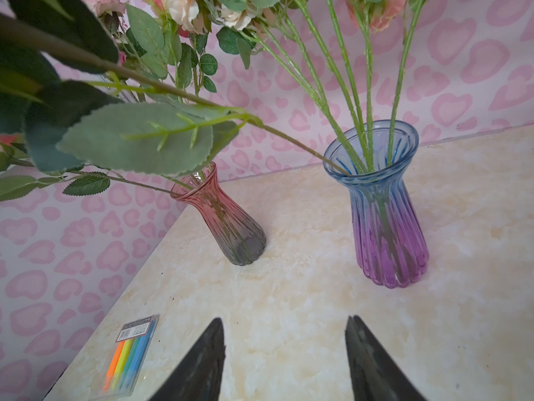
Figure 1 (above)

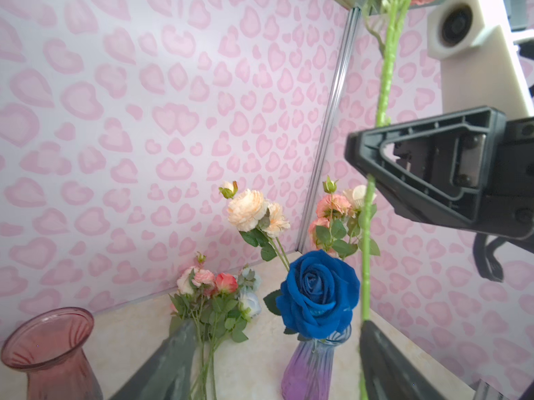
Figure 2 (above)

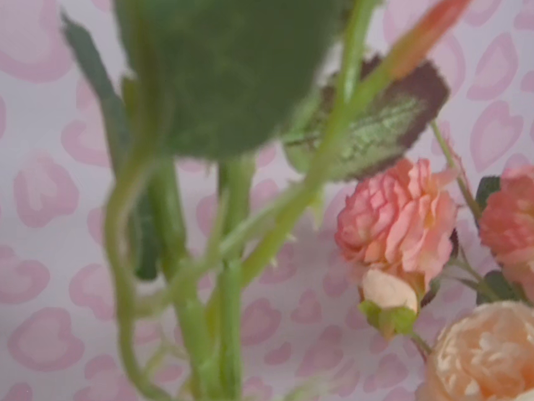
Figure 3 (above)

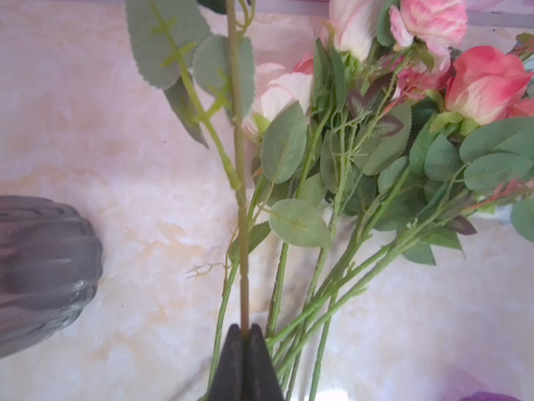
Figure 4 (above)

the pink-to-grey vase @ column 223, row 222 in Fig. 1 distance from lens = 46 centimetres
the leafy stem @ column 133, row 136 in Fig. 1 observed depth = 9 centimetres
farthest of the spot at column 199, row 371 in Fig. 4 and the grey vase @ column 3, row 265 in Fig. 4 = the spot at column 199, row 371 in Fig. 4
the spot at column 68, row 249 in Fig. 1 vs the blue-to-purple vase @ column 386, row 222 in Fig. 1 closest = the blue-to-purple vase @ column 386, row 222 in Fig. 1
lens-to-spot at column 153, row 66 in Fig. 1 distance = 37 centimetres
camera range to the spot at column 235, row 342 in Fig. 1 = 41 centimetres
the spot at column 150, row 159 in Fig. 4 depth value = 22 centimetres
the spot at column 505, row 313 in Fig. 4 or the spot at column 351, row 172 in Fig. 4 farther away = the spot at column 505, row 313 in Fig. 4
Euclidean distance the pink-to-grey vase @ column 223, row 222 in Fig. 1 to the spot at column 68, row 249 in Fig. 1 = 52 centimetres
